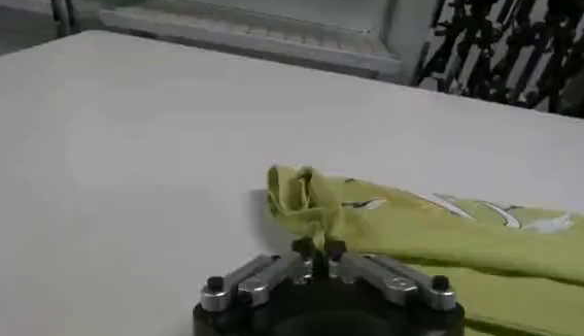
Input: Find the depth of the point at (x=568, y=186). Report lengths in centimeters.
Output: 33.8
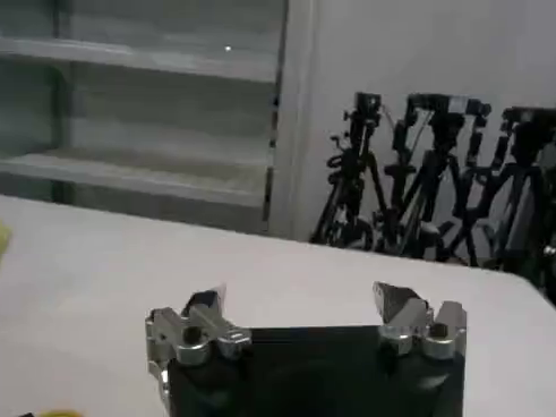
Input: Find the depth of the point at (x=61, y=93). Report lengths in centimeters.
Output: 150.4
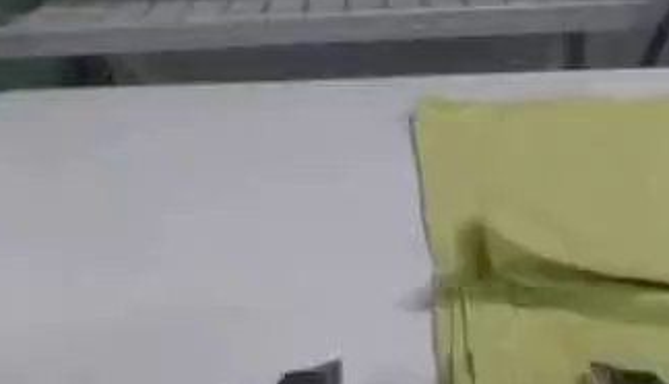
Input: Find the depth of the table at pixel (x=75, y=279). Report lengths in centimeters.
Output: 31.2
